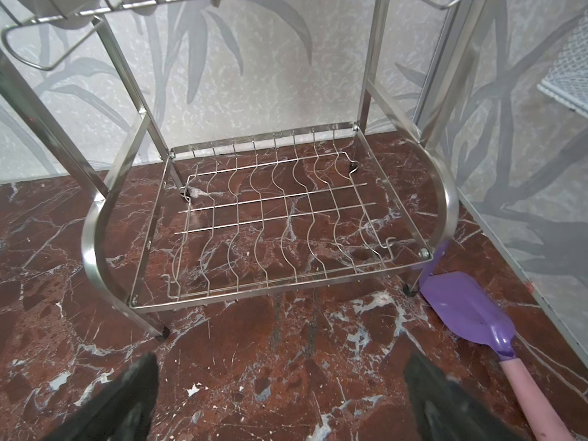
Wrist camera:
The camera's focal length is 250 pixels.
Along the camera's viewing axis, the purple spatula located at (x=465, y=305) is 29 cm out.
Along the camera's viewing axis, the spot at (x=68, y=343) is 29 cm out.
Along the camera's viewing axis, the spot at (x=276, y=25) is 41 cm out.
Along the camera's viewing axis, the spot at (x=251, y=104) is 49 cm out.
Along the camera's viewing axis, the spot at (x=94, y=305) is 32 cm out.
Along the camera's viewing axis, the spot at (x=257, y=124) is 52 cm out.
